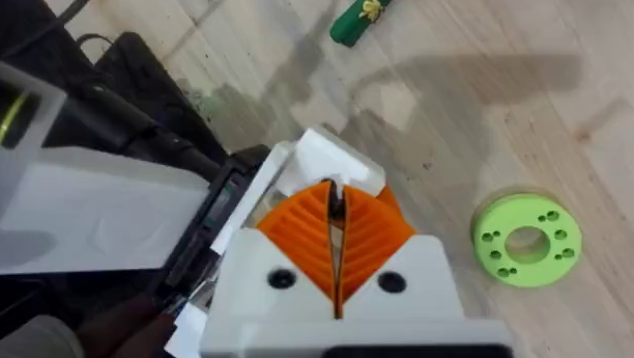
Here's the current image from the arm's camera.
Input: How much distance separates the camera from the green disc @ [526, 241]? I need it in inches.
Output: About 14.2 inches from the camera.
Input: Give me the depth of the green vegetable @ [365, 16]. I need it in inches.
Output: Roughly 12.9 inches from the viewpoint.
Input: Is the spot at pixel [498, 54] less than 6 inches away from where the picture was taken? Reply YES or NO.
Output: NO
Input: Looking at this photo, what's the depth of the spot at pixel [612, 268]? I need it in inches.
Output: Somewhere near 13.6 inches.
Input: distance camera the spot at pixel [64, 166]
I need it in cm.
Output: The spot at pixel [64, 166] sits about 14.2 centimetres away.
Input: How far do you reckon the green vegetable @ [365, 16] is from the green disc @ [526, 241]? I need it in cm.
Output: roughly 26.0 centimetres
